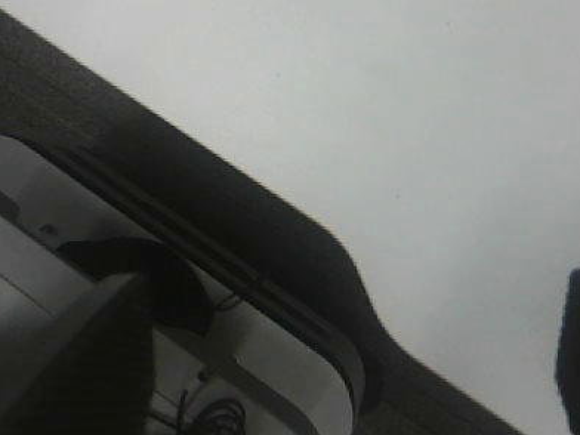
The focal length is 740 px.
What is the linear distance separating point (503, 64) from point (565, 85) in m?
0.027

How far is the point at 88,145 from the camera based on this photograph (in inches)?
43.16

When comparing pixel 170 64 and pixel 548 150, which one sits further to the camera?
pixel 170 64

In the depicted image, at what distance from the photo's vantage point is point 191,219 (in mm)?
1063

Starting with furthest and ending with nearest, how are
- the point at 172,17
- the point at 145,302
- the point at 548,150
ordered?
the point at 172,17
the point at 548,150
the point at 145,302

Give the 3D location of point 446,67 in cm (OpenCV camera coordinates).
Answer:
(6.7, -6.4, 30.9)

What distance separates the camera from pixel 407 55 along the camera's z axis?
31.2 centimetres

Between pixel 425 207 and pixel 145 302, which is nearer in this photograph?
pixel 145 302

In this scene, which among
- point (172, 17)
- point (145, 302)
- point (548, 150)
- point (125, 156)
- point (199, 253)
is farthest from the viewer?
point (125, 156)

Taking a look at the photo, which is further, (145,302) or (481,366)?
(481,366)

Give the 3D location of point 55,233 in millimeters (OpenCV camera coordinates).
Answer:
(-251, 15, 833)

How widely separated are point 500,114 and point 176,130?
0.147m

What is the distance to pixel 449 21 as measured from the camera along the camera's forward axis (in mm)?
308

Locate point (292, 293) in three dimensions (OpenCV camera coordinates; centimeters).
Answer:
(0.4, 10.4, 104.0)

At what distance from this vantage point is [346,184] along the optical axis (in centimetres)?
32.1

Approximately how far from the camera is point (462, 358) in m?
0.315

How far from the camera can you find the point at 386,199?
318 millimetres

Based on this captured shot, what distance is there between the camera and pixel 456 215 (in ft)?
1.024

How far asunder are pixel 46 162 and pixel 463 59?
0.625 meters

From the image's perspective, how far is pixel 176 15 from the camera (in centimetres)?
33.3

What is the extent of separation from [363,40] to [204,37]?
0.235ft

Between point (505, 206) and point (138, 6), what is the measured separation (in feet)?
0.612

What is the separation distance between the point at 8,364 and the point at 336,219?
0.236 metres
